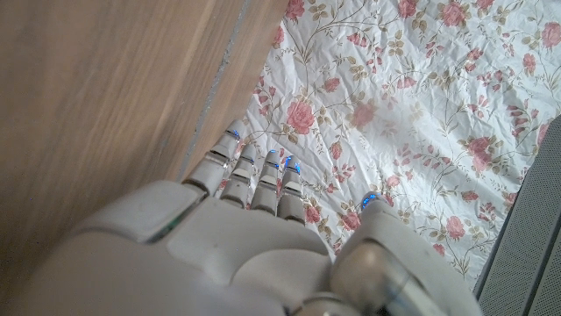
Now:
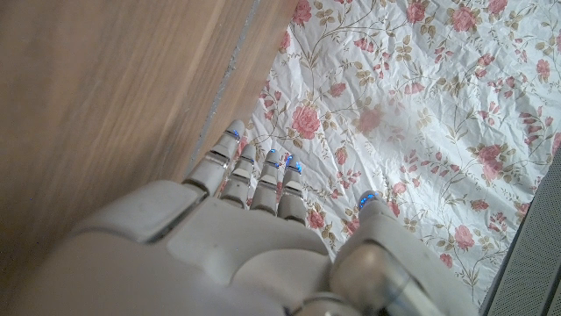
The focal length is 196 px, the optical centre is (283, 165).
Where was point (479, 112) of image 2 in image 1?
[469, 106]
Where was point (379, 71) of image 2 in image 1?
[372, 66]
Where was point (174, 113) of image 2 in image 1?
[169, 106]
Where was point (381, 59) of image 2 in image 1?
[374, 53]
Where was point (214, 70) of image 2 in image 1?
[208, 64]
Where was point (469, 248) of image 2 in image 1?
[460, 238]
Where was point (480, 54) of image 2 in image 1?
[470, 49]
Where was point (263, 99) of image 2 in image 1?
[257, 95]
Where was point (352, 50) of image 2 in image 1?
[346, 45]
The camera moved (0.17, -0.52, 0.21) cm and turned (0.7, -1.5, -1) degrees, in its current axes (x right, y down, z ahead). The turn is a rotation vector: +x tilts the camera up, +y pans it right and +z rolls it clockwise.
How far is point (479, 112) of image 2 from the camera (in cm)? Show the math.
Match in image 1: (469, 106)
Lens distortion: small
Corrected for the turn = (469, 106) rotated by (-0.7, 1.5, 1) degrees = (479, 110)
Parallax in y = 110 − 112 = -2 px, too small to triangulate
Depth by eye ≈ 52.9 cm
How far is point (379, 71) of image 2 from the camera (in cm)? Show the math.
Match in image 1: (372, 66)
Lens distortion: small, but non-square pixels can throw off triangulation
Depth by eye ≈ 51.9 cm
